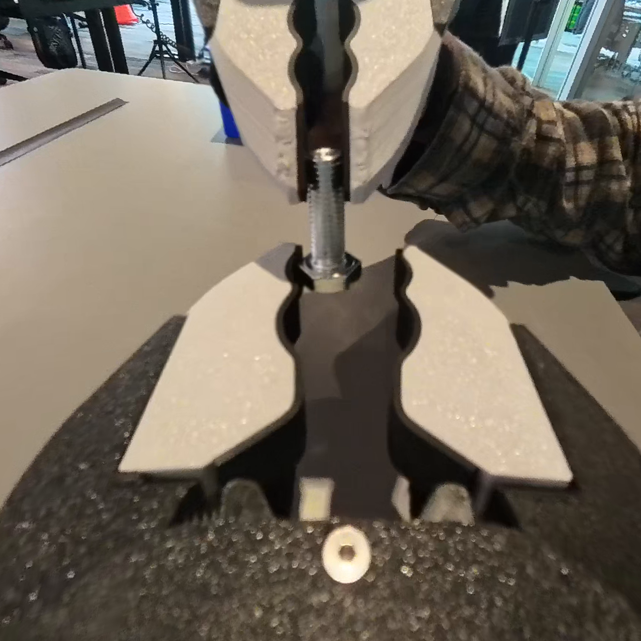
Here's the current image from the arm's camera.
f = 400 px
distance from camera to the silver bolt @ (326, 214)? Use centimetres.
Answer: ~10.3 centimetres.
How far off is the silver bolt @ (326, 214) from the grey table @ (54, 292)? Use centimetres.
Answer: ~25.4 centimetres.
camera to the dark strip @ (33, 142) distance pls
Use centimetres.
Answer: ~45.9 centimetres.
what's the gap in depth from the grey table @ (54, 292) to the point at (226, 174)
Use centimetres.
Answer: ~14.8 centimetres.
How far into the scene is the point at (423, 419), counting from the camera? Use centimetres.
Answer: ~7.2 centimetres.
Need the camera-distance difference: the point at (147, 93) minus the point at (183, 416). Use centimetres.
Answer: ~54.6 centimetres.
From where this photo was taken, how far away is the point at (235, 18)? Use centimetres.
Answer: ~10.9 centimetres.
